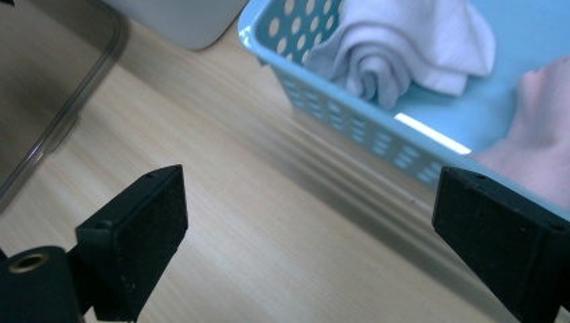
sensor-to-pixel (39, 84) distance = 28 centimetres
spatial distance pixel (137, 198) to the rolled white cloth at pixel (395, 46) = 14 centimetres
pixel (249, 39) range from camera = 14 centimetres
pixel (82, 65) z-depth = 27 centimetres
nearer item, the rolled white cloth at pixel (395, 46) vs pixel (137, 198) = pixel (137, 198)
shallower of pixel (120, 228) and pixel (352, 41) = pixel (120, 228)
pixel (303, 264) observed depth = 19 centimetres
